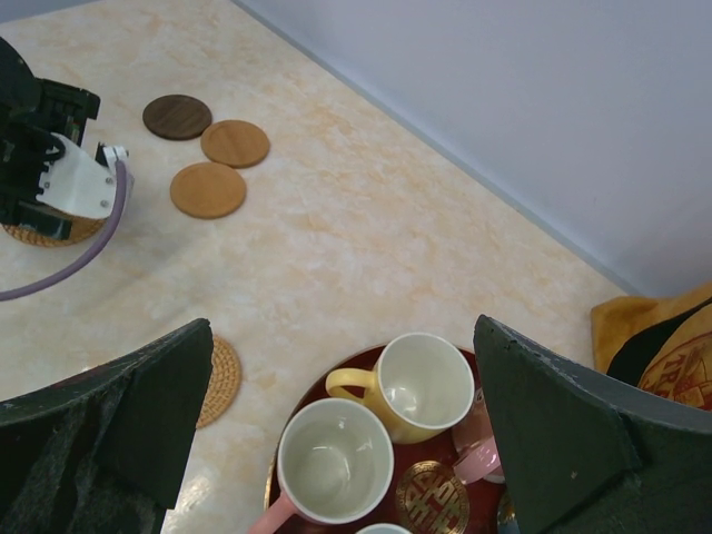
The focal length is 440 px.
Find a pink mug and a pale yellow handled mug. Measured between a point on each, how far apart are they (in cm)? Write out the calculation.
Pink mug: at (335, 462), depth ~ 38.8 cm
Pale yellow handled mug: at (415, 384), depth ~ 42.2 cm
Gap across the image ~ 9.7 cm
Depth gap = 42.2 - 38.8 = 3.4 cm
Total distance = sqrt(gap across the image**2 + depth gap**2) = sqrt(9.7**2 + 3.4**2) = 10.3 cm
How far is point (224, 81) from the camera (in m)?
0.664
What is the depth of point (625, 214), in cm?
57.1
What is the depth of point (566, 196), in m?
0.611
